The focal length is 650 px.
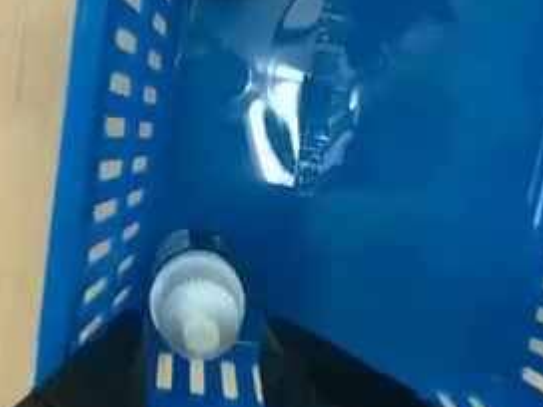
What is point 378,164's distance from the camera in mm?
153

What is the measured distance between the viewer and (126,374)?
7.9cm

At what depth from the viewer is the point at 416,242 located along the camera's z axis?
0.514ft

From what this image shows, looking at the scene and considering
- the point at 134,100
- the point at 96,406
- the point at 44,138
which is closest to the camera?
the point at 96,406

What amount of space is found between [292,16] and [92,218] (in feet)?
0.24

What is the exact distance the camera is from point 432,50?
0.15m

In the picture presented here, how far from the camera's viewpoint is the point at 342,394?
0.256 ft

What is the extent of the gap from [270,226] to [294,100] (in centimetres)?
2.9

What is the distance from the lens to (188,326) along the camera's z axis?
106 mm

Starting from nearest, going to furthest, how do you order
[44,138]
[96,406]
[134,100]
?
[96,406]
[134,100]
[44,138]

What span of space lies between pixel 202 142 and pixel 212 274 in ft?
0.14

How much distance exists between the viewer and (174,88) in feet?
0.47

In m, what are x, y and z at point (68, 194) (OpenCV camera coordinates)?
(-0.029, -0.001, 0.090)

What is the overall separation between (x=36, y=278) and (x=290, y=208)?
0.06m

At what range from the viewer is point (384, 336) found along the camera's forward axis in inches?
6.18

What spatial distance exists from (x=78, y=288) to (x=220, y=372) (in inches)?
2.13

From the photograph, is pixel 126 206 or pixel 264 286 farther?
pixel 264 286

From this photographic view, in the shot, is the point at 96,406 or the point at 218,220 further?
the point at 218,220

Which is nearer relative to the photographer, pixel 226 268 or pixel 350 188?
pixel 226 268

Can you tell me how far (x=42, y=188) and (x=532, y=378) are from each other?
0.389 feet

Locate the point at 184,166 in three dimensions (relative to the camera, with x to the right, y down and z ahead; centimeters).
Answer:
(-2.0, -0.8, 14.6)

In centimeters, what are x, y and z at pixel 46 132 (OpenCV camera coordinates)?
(-5.1, -1.6, 14.3)

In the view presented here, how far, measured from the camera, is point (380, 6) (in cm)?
14.9
